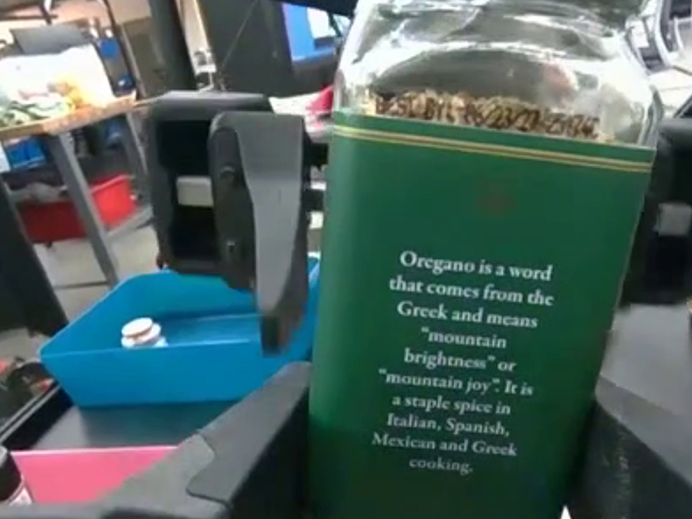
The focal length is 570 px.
<question>is the spot at (175, 30) behind the spot at (680, 191) depth-wise
Answer yes or no.</question>
<answer>yes</answer>
<question>What's farther from the viewpoint: the spot at (542, 18) or the spot at (177, 115)?</question>
<answer>the spot at (177, 115)</answer>
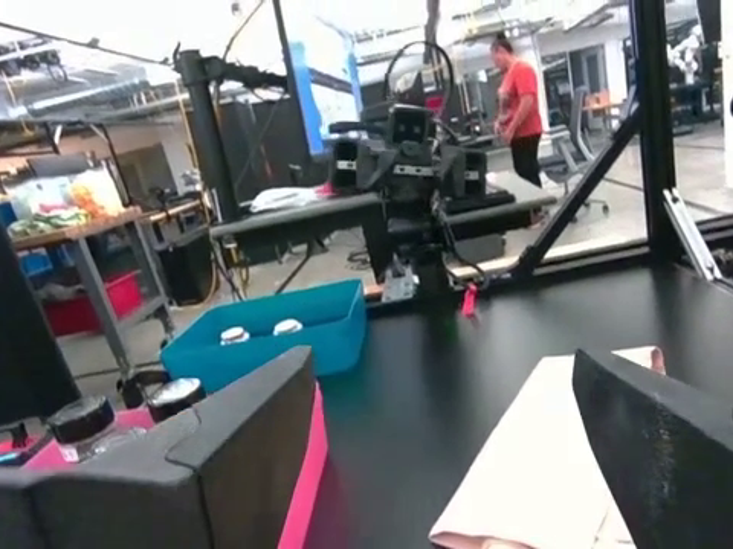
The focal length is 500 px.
<question>is the spot at (405, 247) behind the spot at (539, 57) depth-wise
Answer yes or no.</question>
<answer>no</answer>
<question>What's farther from the viewpoint: the spot at (632, 481) or the spot at (72, 220)?</question>
<answer>the spot at (72, 220)</answer>
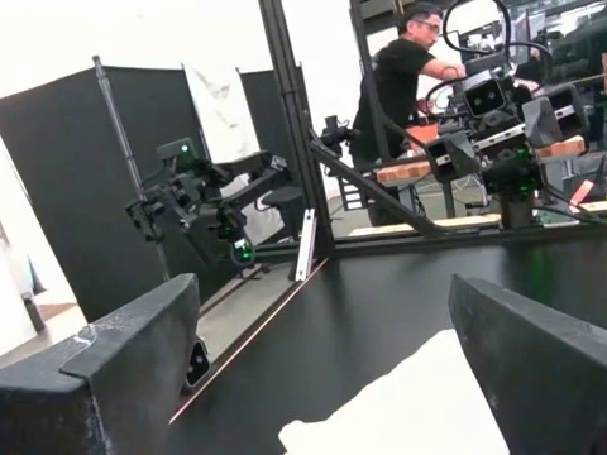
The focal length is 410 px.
<question>is the spot at (116, 134) behind the spot at (287, 324) depth-wise
Answer yes or no.</question>
<answer>yes</answer>
<question>What's farther from the viewpoint: the spot at (141, 133) or the spot at (357, 360)?</question>
<answer>the spot at (141, 133)</answer>
